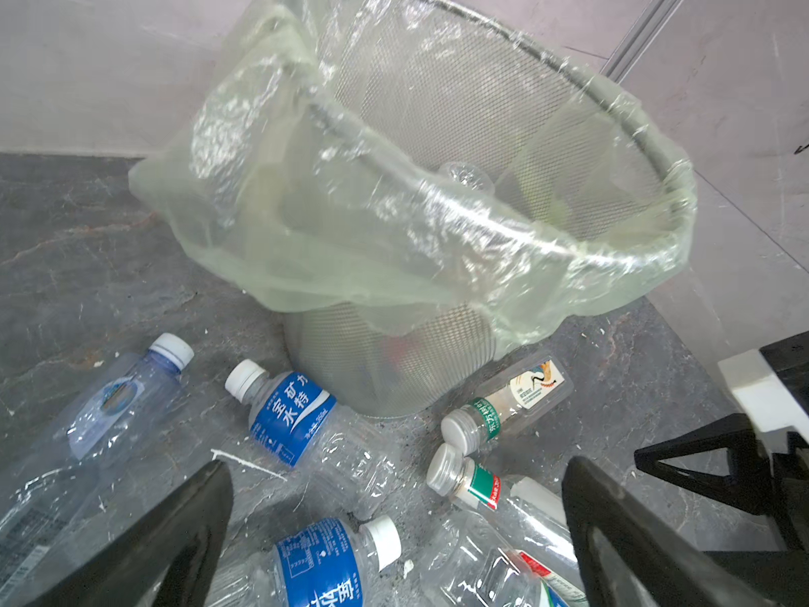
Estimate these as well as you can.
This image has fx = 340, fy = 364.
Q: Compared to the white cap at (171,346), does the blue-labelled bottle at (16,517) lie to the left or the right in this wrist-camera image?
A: left
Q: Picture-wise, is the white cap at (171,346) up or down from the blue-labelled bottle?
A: up
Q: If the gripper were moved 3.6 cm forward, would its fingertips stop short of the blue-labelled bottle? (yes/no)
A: Yes.
